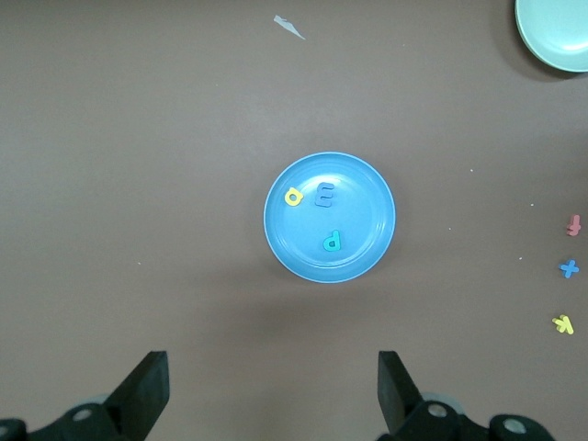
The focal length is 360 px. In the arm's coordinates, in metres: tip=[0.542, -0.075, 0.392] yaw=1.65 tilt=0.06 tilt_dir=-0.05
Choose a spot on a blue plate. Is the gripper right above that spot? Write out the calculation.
Blue plate: pixel (329, 213)
Spot straight below the gripper: (292, 228)
Offset right in the image ≈ 0.058 m
Offset up in the image ≈ 0.020 m
Image right, in the arm's axes = (cos(yaw), sin(yaw)) = (cos(1.65), sin(1.65)) = (-0.079, 0.997)
Image up, in the arm's axes = (-sin(yaw), cos(yaw)) = (-0.997, -0.079)
Move = offset right × image right + offset up × image up = 0.058 × (-0.079, 0.997) + 0.020 × (-0.997, -0.079) = (-0.025, 0.056) m
Target = tip + move = (0.542, -0.075) + (-0.025, 0.056) = (0.517, -0.019) m
Length of the move = √((-0.025)² + 0.056²) = 0.061 m
Lined up (within 0.02 m)? 0.061 ≥ 0.02, so no
